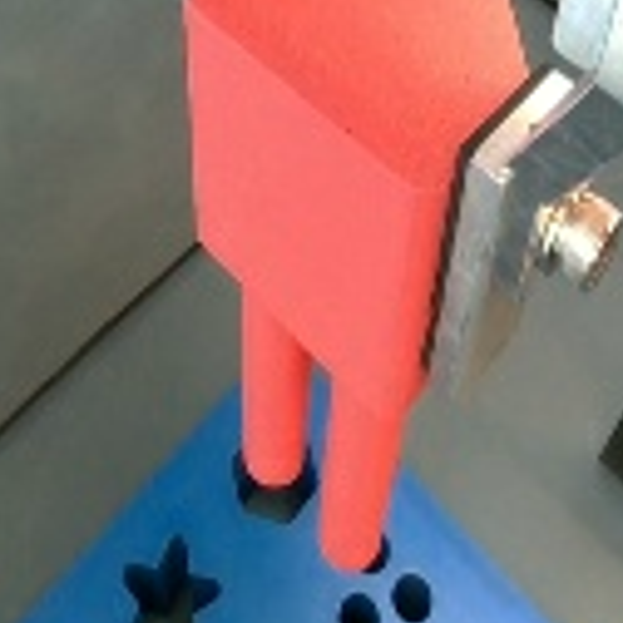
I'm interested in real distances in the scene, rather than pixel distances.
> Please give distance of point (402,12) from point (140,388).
about 34.6 cm
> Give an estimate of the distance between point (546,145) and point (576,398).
about 38.4 cm
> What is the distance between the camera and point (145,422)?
about 44.5 cm
